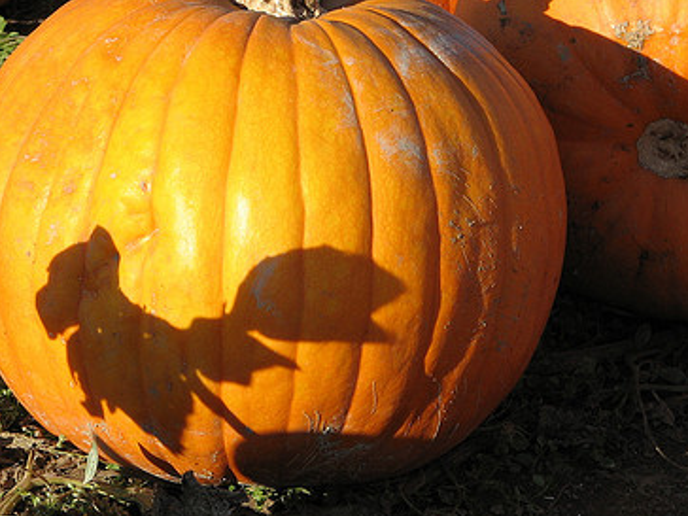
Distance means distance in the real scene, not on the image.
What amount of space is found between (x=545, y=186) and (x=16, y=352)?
116cm

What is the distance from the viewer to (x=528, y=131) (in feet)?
9.10

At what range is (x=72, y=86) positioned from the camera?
261cm

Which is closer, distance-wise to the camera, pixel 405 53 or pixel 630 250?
pixel 405 53

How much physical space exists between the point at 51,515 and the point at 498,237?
1071mm

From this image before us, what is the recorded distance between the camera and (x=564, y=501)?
288 cm

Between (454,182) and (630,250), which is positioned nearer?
(454,182)

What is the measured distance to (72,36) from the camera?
2.72 m

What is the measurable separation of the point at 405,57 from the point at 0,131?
2.77 ft

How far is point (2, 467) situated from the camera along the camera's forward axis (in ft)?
9.40

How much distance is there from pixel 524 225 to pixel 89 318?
894 millimetres

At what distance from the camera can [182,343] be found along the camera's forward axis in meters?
2.49

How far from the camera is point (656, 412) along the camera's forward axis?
3.13m

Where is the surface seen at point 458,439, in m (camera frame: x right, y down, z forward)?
(0.24, 0.39, 2.82)

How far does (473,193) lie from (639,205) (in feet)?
2.53

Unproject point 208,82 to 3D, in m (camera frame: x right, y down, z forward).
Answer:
(-0.26, -0.34, 2.52)

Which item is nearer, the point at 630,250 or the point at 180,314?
the point at 180,314

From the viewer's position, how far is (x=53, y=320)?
8.40 feet

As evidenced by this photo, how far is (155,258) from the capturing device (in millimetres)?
2465

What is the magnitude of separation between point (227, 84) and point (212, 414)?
0.65m

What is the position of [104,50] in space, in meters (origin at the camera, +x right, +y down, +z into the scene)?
(-0.49, -0.42, 2.64)
